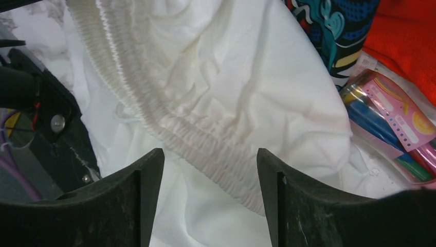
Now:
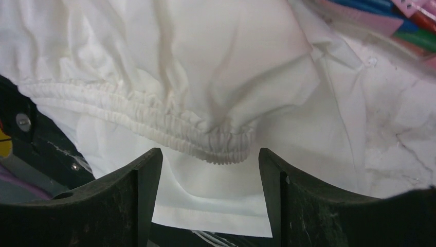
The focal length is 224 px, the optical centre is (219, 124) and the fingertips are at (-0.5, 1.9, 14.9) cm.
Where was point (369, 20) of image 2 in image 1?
[380, 144]
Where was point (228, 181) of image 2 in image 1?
[236, 234]
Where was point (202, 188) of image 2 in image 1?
[207, 235]
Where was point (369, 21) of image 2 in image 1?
[380, 144]
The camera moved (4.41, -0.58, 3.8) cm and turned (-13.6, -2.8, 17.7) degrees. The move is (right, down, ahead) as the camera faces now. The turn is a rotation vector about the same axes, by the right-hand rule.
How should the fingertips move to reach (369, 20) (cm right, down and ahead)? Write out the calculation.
In image 1: (380, 144)
Lens distortion: small
Corrected for the turn = (380, 144) rotated by (13.6, 2.8, -17.7) degrees = (393, 35)
Shift in x = 393 - 369 = 24 px
Pixels from centre = 393 - 219 = 174 px
Depth = (focal length * move right - pixels from centre * move ahead) / shift = (224 * 4.41 - 174 * 3.8) / 24 = (987.84 - 661.2) / 24 = 326.64 / 24 = 13.6 cm
Right of the camera: about 9.3 cm
Down from the camera: about -6.4 cm
Offset = (right, down, depth) - fingertips = (9.3, -6.4, 13.6) - (-0.5, 1.9, 14.9) = (9.8, -8.3, -1.3) cm
Between the fingers? no
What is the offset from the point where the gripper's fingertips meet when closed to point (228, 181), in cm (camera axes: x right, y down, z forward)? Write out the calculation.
In image 1: (236, 234)
Lens distortion: small
Corrected for the turn = (236, 234) rotated by (13.6, 2.8, -17.7) degrees = (268, 164)
Shift in x = 268 - 228 = 40 px
Pixels from centre = 268 - 219 = 49 px
Depth = (focal length * move right - pixels from centre * move ahead) / shift = (224 * 4.41 - 49 * 3.8) / 40 = (987.84 - 186.2) / 40 = 801.64 / 40 = 20.0 cm
Right of the camera = (x - centre x) * depth / focal length = (228 - 219) * 20.0 / 224 = 0.8 cm
Down from the camera = (y - centre y) * depth / focal length = (181 - 124) * 20.0 / 224 = 5.1 cm
Offset = (right, down, depth) - fingertips = (0.8, 5.1, 20.0) - (-0.5, 1.9, 14.9) = (1.3, 3.2, 5.1) cm
Between the fingers? no
